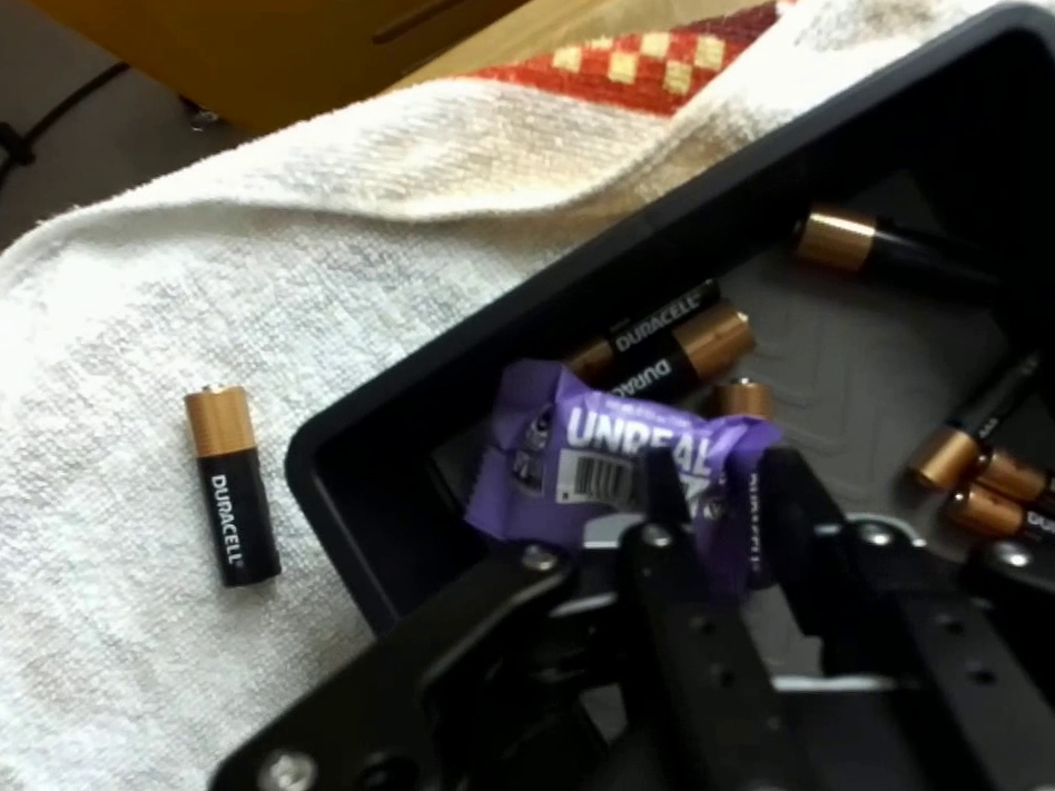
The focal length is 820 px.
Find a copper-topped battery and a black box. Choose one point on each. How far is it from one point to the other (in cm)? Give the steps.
Copper-topped battery: pixel (234, 485), depth ≈ 19.5 cm
Black box: pixel (1029, 129), depth ≈ 16.0 cm
Gap in the image plane ≈ 18.5 cm
Depth gap = 19.5 − 16.0 = 3.5 cm
Distance = √(gap in the image plane² + depth gap²) = √(18.5² + 3.5²) = 18.8 cm
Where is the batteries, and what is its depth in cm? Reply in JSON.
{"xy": [683, 354], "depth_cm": 18.7}
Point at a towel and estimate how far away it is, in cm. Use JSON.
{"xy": [362, 283], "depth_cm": 20.3}
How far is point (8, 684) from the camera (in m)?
0.210
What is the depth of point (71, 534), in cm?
20.8
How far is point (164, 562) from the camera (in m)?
0.208
